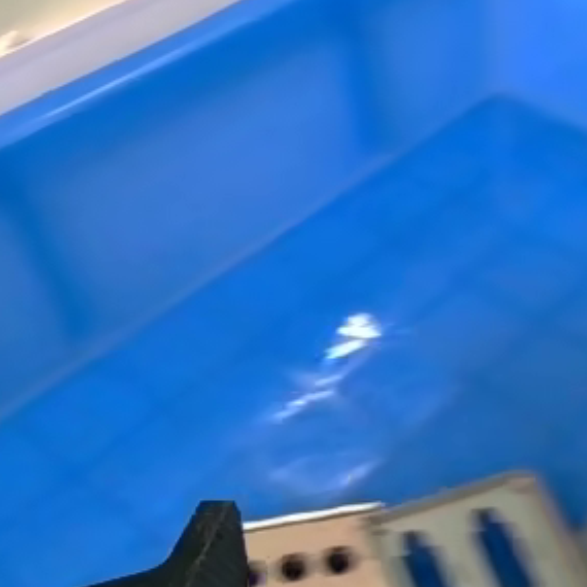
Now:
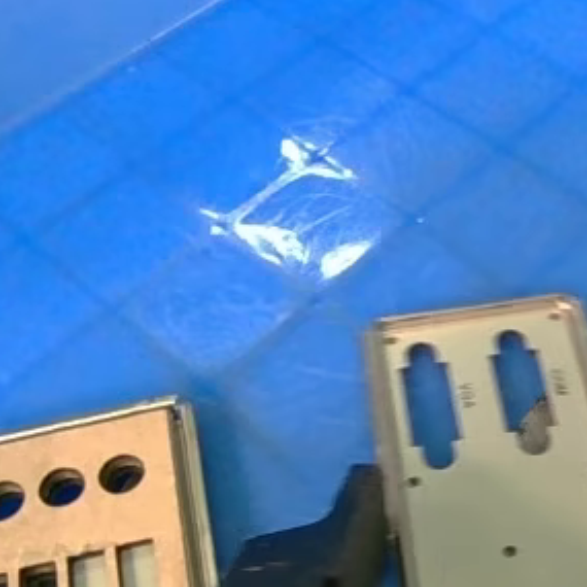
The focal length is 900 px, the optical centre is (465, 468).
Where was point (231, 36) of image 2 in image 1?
[321, 241]
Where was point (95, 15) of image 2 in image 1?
[218, 230]
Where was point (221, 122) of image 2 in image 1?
[317, 309]
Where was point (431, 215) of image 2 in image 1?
[490, 380]
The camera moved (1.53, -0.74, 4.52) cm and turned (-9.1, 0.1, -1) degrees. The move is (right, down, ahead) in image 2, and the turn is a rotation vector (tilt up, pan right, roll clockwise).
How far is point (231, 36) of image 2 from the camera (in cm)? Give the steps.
Match in image 1: (321, 241)
Lens distortion: small
Without the rotation = (321, 241) rotated by (9.1, -0.1, 1) degrees = (317, 78)
Parallax in x = 317 - 231 = 86 px
Pixels from centre = 317 - 465 = -148 px
Depth = (focal length * move right - pixels from centre * move ahead) / parallax = (900 * 1.53 - (-148) * 4.52) / 86 = (1377 - (-668.96)) / 86 = 2045.96 / 86 = 23.8 cm
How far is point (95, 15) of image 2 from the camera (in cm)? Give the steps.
Match in image 1: (218, 230)
Lens distortion: small
Without the rotation = (218, 230) rotated by (9.1, -0.1, 1) degrees = (208, 64)
Parallax in x = 208 - 95 = 113 px
Pixels from centre = 208 - 465 = -257 px
Depth = (focal length * move right - pixels from centre * move ahead) / parallax = (900 * 1.53 - (-257) * 4.52) / 113 = (1377 - (-1161.64)) / 113 = 2538.64 / 113 = 22.5 cm
